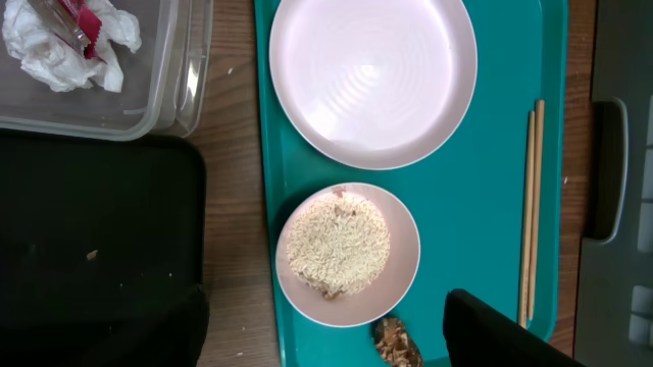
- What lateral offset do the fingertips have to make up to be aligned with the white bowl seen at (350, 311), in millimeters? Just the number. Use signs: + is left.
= -21
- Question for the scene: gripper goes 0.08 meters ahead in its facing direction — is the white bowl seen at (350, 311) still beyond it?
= yes
